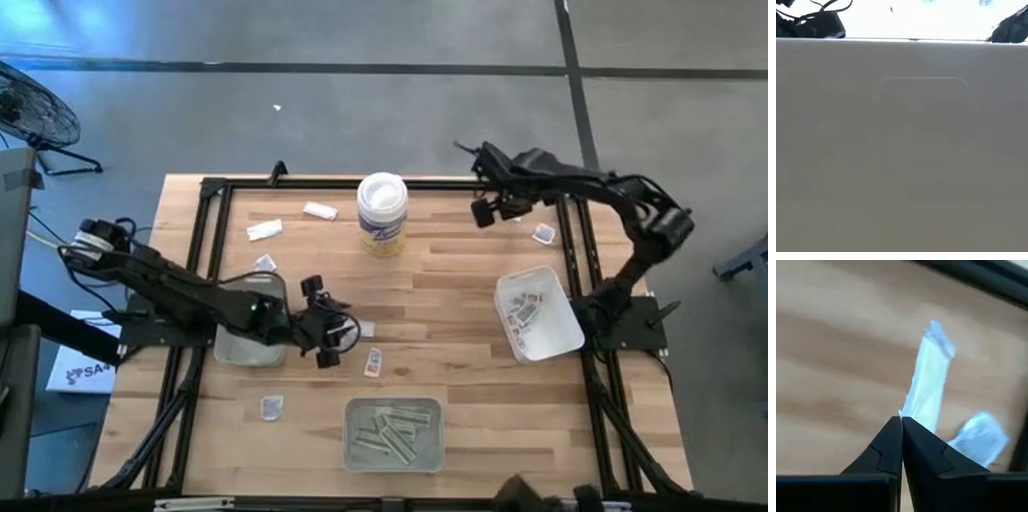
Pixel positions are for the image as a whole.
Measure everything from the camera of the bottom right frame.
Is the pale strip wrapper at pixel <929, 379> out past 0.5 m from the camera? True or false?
False
